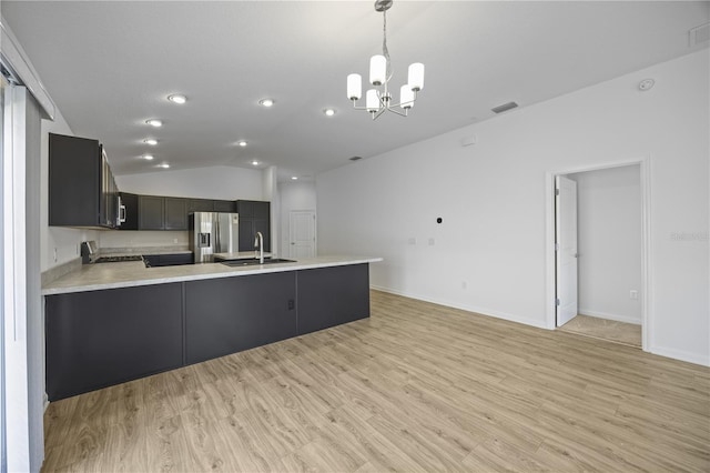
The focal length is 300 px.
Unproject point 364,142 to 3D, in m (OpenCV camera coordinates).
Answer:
(0.17, -1.67, 5.42)

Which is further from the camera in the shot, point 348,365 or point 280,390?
point 348,365

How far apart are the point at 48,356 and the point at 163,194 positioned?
5119 mm

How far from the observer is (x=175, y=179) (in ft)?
22.4

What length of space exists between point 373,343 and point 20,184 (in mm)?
3076

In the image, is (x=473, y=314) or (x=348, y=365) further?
(x=473, y=314)

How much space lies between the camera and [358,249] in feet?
22.9

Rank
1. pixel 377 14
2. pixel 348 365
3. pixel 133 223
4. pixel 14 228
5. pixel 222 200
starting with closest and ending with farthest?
pixel 14 228 < pixel 377 14 < pixel 348 365 < pixel 133 223 < pixel 222 200

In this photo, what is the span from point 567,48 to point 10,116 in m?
3.96

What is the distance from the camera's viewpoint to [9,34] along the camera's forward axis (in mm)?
1459

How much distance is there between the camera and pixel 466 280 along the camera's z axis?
4852mm

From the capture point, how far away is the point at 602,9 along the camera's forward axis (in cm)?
226

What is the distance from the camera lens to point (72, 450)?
1.80 metres

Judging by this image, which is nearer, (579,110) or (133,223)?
(579,110)

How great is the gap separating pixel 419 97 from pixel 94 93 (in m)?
3.23

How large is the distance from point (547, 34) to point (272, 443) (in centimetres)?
366

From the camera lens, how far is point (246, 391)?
96.1 inches

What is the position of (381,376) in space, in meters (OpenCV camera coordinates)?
(0.23, 1.23, 2.68)

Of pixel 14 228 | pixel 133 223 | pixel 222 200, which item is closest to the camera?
pixel 14 228

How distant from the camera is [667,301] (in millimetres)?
3078

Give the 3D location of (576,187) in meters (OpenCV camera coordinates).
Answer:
(3.20, -0.71, 4.40)

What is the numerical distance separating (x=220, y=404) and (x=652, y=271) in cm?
426

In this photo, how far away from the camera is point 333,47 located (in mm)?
2488
